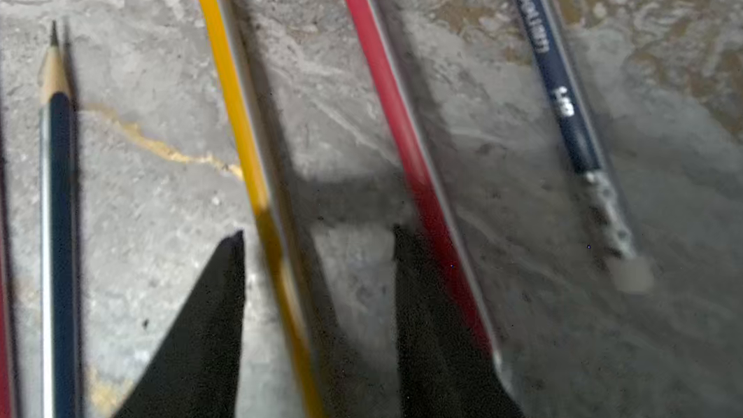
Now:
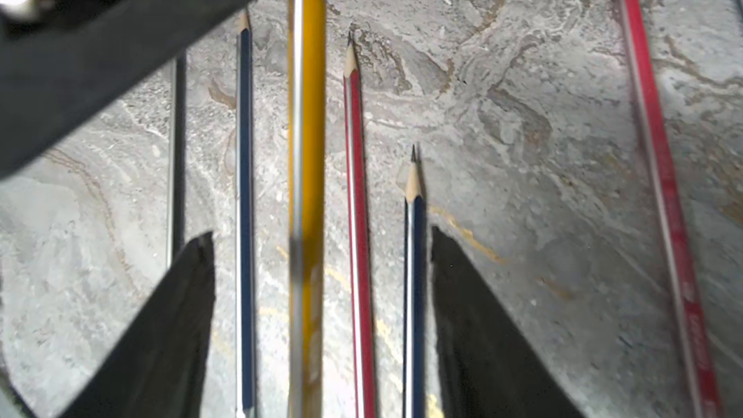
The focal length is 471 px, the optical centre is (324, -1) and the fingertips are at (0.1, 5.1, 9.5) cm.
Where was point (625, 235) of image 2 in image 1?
[323, 79]
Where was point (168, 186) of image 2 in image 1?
out of view
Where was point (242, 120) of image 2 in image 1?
out of view
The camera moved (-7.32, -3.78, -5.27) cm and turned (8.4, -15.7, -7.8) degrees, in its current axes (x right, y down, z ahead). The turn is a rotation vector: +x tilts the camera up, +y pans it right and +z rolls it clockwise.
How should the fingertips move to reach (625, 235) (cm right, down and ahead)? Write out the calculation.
In image 1: (323, 79)
Lens distortion: small
Without the rotation = (323, 79) rotated by (-8.4, 15.7, 7.8) degrees = (441, 165)
Shift in x = 441 − 625 = -184 px
Pixels from centre = 441 − 324 = 117 px
Depth = (focal length × move right − pixels from centre × move ahead) / shift = (471 × (-7.32) − 117 × (-5.27)) / (-184) = (-3447.72 − (-616.59)) / (-184) = -2831.13 / (-184) = 15.4 cm
Right of the camera ≈ 9.9 cm
Down from the camera ≈ 7.2 cm
From the fingertips = (right, down, depth) − fingertips = (9.9, 7.2, 15.4) − (0.1, 5.1, 9.5) = (9.8, 2.1, 5.9) cm
Between the fingers? no
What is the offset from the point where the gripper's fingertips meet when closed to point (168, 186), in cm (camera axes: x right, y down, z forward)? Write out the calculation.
In image 1: out of view, so can't triangulate
Depth ≈ 23.5 cm
Right of the camera ≈ -7.8 cm
Down from the camera ≈ 8.7 cm
From the fingertips = (right, down, depth) − fingertips = (-7.8, 8.7, 23.5) − (0.1, 5.1, 9.5) = (-7.9, 3.6, 14.0) cm
Between the fingers? no
